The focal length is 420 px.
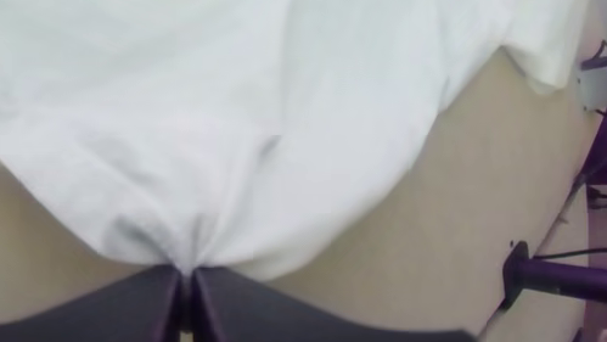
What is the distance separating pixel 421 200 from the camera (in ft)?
0.944

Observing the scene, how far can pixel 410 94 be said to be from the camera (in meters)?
0.272

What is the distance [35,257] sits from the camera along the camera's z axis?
0.156m

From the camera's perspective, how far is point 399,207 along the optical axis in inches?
10.83

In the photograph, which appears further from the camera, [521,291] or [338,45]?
[521,291]

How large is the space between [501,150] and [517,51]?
0.101 meters

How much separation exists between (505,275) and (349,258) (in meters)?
0.206

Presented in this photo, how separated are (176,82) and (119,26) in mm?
39

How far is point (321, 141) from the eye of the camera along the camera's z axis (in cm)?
22.2

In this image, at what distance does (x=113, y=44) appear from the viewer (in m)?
0.173

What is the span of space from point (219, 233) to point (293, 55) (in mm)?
138

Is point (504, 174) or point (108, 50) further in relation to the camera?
point (504, 174)

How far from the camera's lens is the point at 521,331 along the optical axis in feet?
1.296

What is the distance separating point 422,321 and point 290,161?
0.176m

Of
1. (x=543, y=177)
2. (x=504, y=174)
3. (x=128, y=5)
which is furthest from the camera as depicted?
(x=543, y=177)

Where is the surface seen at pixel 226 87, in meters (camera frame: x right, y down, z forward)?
(-0.037, -0.041, 0.200)

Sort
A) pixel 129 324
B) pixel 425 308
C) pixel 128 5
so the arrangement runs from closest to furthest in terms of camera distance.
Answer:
pixel 129 324 → pixel 128 5 → pixel 425 308

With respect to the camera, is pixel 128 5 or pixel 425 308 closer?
pixel 128 5

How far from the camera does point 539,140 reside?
1.327 feet

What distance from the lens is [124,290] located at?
0.074 m

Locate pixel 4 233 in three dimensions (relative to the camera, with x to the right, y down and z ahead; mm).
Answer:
(-128, 29, 148)

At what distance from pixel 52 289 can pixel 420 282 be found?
238mm

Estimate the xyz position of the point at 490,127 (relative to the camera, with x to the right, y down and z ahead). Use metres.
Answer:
(0.168, -0.036, 0.343)
